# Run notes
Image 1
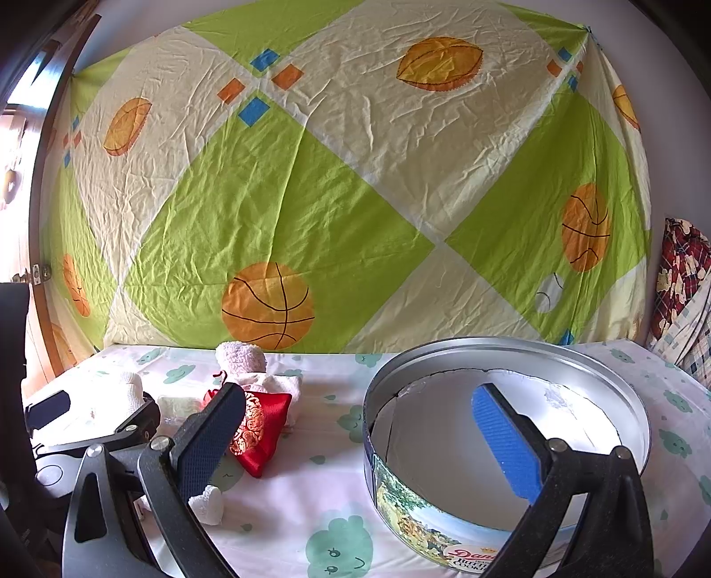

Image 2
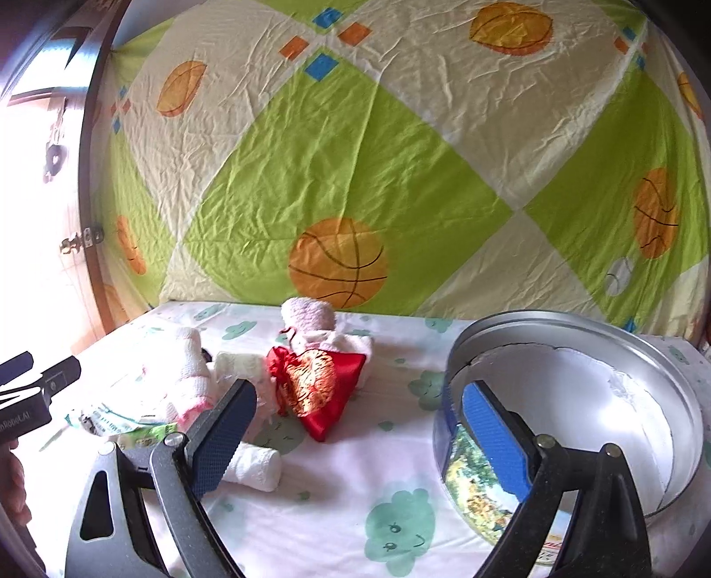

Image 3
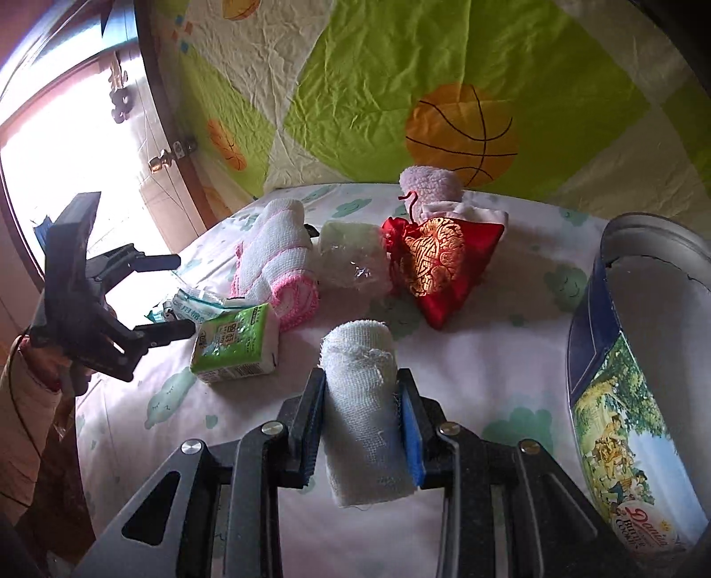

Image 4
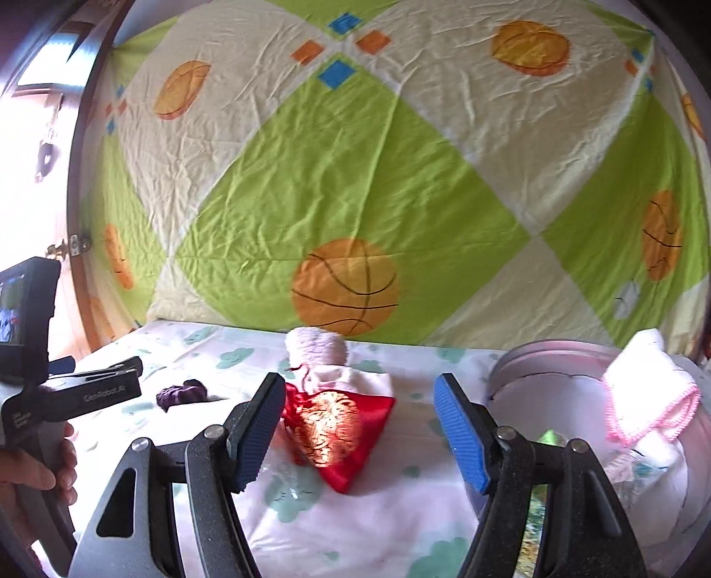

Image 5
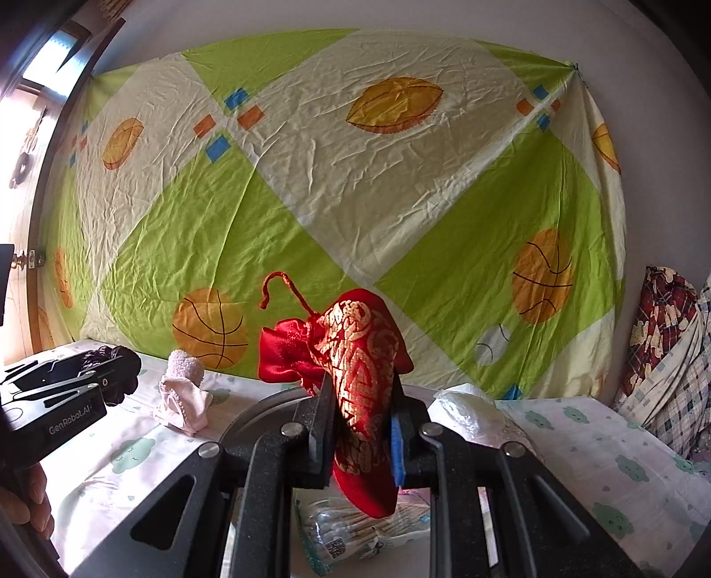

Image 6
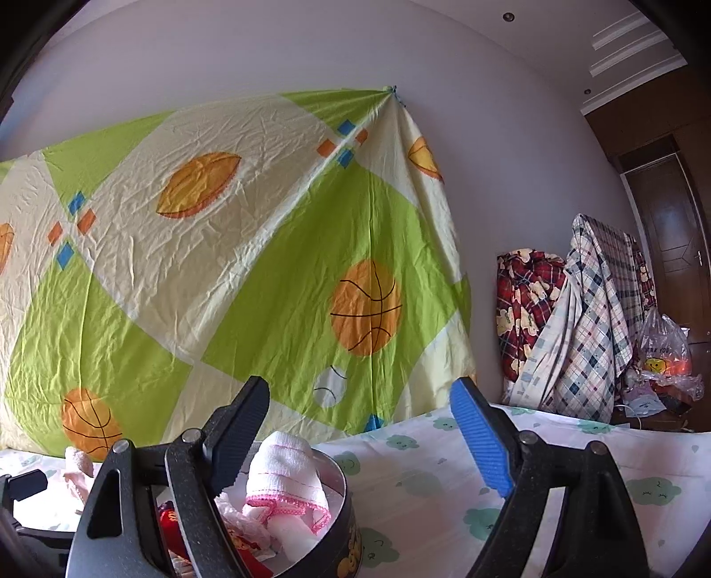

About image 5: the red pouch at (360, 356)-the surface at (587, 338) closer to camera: The red pouch at (360, 356).
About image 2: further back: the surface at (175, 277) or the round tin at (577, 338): The surface at (175, 277).
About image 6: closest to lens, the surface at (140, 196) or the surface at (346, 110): The surface at (140, 196).
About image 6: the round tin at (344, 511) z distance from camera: 16.1 cm.
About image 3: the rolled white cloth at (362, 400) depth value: 9.9 cm.
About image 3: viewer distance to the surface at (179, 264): 25.5 cm.
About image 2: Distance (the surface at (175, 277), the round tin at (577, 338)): 71.5 cm.
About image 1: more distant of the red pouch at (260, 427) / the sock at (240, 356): The sock.
